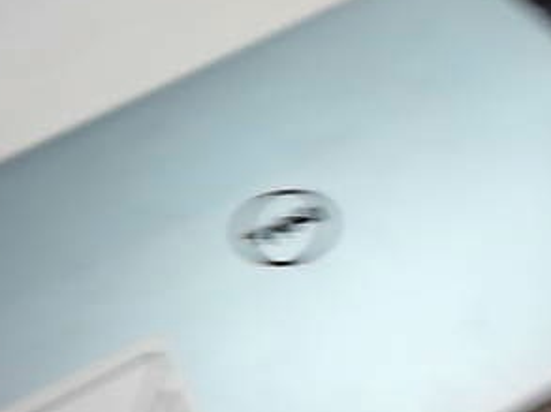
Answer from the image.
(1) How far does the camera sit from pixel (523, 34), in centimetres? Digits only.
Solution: 40.4
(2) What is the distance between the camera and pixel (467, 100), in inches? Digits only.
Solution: 15.2
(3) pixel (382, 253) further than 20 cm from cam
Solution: yes
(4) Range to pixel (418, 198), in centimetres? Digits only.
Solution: 35.7
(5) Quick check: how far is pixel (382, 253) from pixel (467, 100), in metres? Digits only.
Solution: 0.091
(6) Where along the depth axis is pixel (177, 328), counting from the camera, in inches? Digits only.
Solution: 13.5
